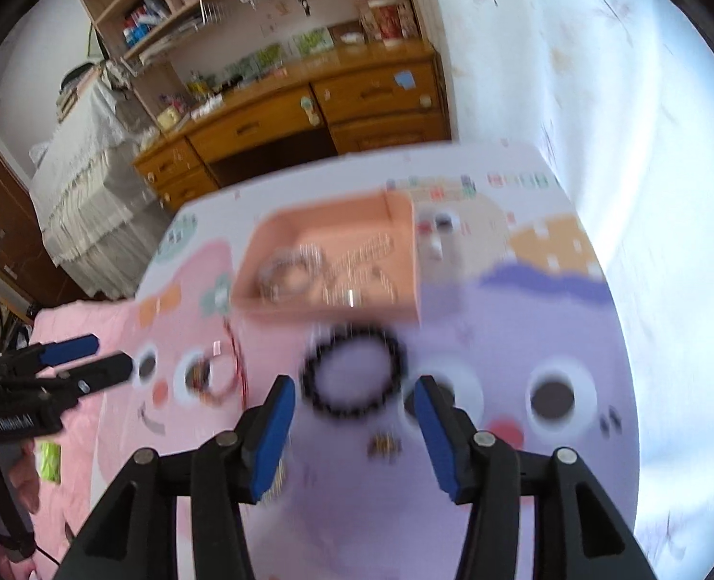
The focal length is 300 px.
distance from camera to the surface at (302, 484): 195 mm
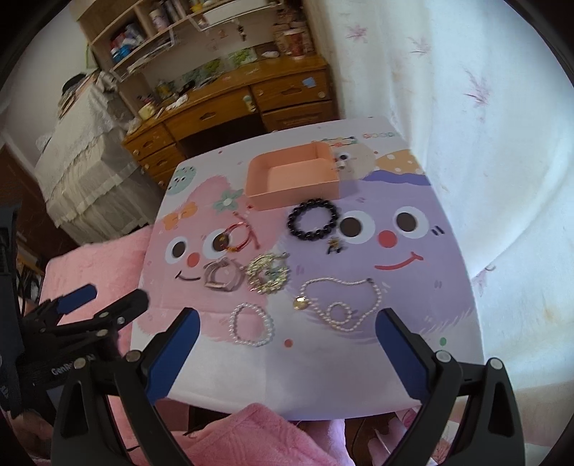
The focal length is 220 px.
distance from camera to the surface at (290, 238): 381 mm
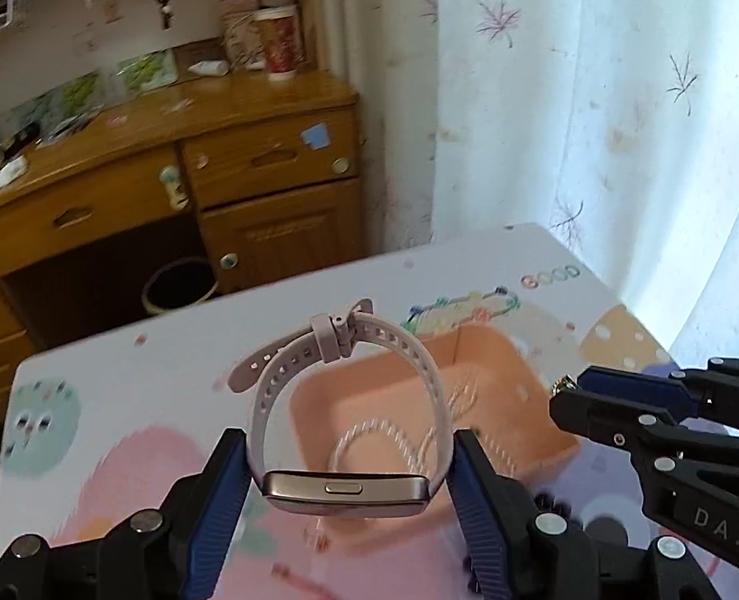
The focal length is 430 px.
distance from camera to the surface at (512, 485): 87 mm
